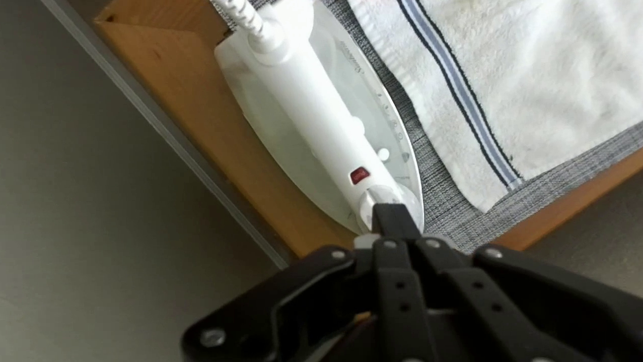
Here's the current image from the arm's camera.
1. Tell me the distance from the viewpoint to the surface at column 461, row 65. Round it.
32 centimeters
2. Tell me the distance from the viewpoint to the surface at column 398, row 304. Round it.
9 centimeters
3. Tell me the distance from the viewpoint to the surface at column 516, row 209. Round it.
36 centimeters
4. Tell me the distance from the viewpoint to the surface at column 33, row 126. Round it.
55 centimeters
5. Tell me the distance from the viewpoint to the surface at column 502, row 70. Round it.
32 centimeters
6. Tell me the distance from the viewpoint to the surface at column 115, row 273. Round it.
50 centimeters
